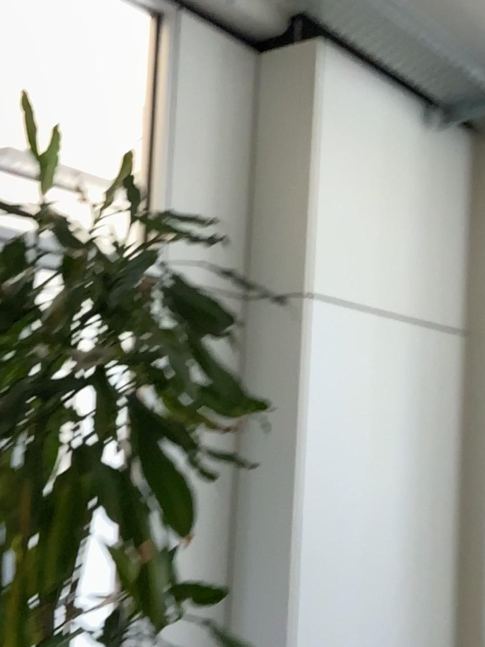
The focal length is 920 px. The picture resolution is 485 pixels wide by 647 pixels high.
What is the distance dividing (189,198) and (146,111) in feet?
0.93

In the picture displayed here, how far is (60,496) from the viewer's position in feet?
5.09

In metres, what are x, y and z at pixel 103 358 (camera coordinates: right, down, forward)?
(-0.25, 0.06, 1.68)

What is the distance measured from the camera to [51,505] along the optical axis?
1.57m

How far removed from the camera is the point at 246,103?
304cm

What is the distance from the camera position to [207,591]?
5.35 ft

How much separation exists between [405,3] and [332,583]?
1.84 meters

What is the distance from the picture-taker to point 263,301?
9.54ft

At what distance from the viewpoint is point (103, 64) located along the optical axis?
4.43 metres

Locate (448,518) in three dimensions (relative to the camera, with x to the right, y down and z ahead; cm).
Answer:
(80, 76, 353)

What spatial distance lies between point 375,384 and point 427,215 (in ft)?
2.44

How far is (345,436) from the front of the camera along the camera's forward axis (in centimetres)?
305

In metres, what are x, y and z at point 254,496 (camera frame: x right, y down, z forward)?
(0.04, 0.53, 2.84)

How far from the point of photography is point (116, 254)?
1873mm

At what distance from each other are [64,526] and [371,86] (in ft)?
7.02

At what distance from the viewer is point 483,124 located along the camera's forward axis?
3593 mm
